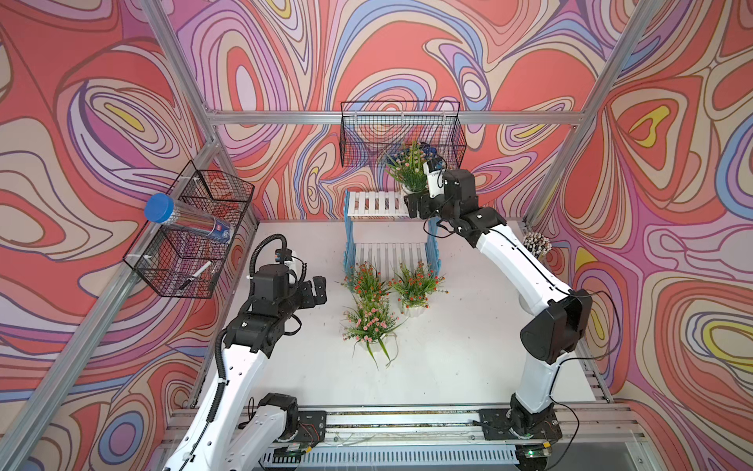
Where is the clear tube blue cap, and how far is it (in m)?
(160, 208), 0.638 m
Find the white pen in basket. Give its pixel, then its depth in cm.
(208, 263), 76.3 cm
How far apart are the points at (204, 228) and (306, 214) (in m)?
0.540
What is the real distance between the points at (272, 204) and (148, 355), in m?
0.679
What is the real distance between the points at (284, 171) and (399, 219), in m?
0.503
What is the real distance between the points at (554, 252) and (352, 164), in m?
0.834
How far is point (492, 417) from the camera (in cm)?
75.5
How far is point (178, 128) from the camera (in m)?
0.804
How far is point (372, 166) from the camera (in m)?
1.075
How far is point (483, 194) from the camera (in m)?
1.153
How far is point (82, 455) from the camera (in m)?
0.534
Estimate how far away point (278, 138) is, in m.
0.982
